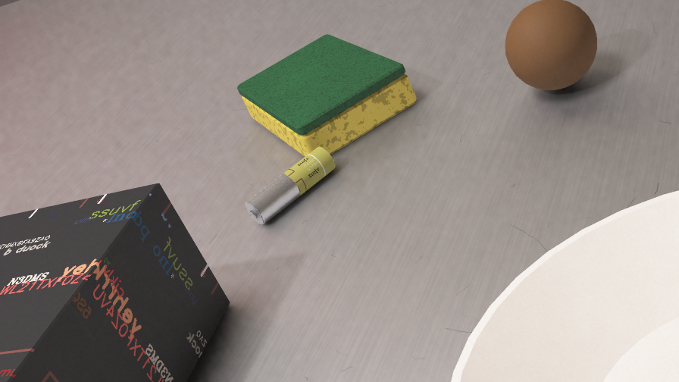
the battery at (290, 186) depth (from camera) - 46.1cm
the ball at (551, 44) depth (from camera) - 42.7cm
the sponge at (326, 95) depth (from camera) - 50.2cm
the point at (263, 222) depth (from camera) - 45.8cm
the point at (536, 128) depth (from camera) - 43.3cm
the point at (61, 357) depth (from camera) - 31.7cm
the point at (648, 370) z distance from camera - 27.8cm
